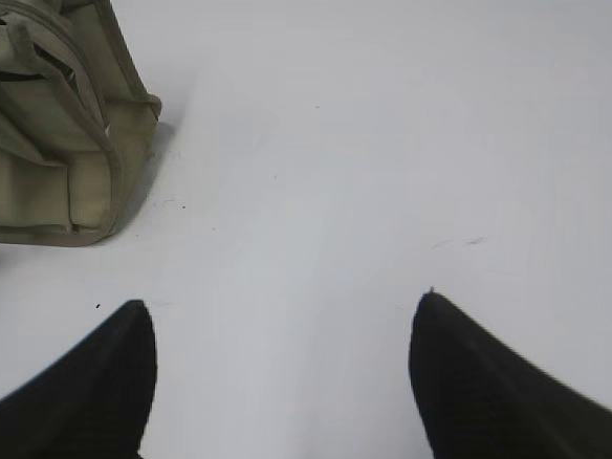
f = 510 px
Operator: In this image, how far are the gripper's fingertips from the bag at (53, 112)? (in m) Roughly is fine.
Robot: 0.29 m.
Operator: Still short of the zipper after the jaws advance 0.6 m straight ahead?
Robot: No.
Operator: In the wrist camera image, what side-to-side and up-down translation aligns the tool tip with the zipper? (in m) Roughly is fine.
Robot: 0.14 m left and 0.05 m up.
